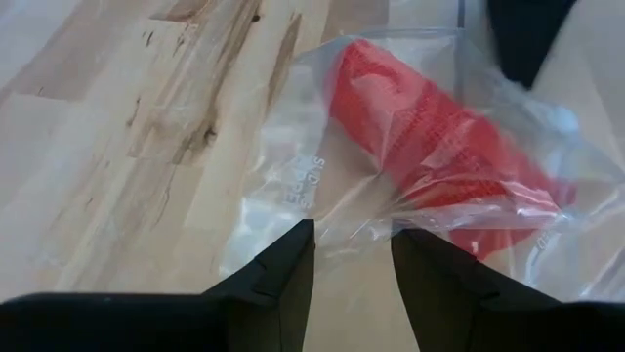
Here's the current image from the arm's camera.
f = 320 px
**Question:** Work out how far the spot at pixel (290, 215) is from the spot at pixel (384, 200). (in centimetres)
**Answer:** 4.6 centimetres

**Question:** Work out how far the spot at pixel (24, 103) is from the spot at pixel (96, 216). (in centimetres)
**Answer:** 9.9 centimetres

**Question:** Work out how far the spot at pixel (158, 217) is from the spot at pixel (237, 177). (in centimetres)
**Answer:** 4.2 centimetres

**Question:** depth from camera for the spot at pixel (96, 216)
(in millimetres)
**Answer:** 153 millimetres

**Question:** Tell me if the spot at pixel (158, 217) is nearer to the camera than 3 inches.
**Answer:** no

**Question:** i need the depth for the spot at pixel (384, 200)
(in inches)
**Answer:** 6.0 inches

